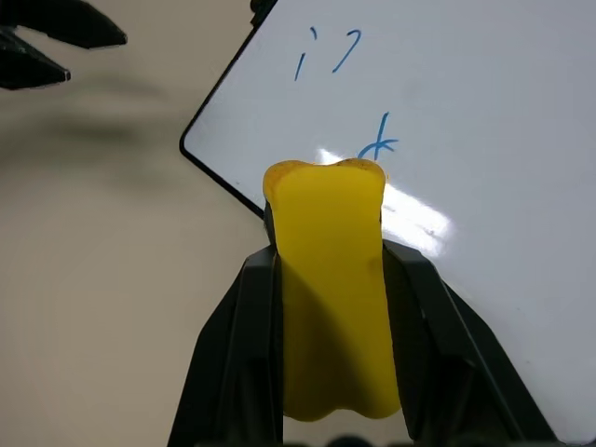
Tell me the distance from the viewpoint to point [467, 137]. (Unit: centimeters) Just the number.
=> 17.9
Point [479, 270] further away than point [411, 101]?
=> No
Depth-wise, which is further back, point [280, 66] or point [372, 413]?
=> point [280, 66]
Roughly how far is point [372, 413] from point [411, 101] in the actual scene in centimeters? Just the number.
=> 16.0
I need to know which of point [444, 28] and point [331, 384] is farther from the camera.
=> point [444, 28]
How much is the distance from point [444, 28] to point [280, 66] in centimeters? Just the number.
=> 9.9
